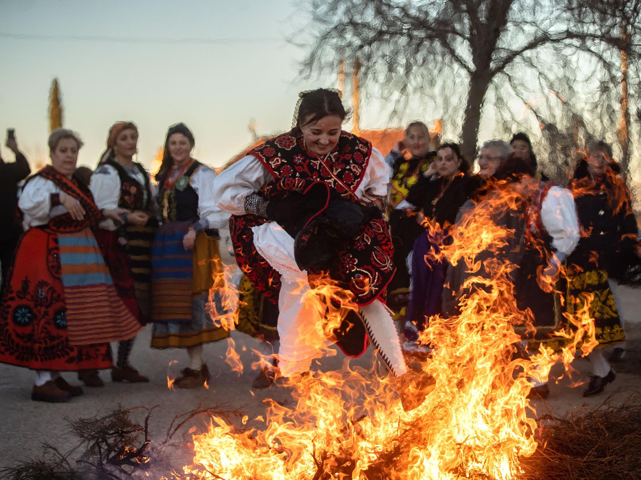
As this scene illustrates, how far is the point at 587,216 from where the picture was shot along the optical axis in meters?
4.81

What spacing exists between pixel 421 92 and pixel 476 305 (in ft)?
14.4

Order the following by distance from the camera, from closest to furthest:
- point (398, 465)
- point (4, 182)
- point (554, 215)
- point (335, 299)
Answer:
point (398, 465) < point (335, 299) < point (554, 215) < point (4, 182)

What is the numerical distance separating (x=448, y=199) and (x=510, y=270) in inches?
36.8

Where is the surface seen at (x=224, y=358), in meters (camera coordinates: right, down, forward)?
(-0.93, 1.15, 6.02)

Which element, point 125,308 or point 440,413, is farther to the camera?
point 125,308

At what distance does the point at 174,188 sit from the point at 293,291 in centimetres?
216

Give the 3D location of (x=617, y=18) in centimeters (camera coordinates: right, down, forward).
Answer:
(326, -243, 683)

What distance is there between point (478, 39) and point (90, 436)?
6.05 meters

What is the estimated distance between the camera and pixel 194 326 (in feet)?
16.8

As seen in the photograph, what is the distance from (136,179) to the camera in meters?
5.22

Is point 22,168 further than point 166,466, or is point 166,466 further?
point 22,168

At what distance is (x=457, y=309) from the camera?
16.7 ft

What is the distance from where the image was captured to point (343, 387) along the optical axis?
11.2ft

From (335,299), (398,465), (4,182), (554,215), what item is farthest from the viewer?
(4,182)

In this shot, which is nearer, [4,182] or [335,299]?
[335,299]

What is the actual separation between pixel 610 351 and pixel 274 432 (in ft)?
14.1

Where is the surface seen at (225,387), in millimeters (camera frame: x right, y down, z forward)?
(-749, 1169, 4910)

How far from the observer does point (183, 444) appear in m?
3.32

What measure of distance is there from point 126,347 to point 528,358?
326 cm

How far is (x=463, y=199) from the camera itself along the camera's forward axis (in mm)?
5270

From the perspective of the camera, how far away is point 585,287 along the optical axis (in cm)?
468

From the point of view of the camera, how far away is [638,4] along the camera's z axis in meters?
6.34
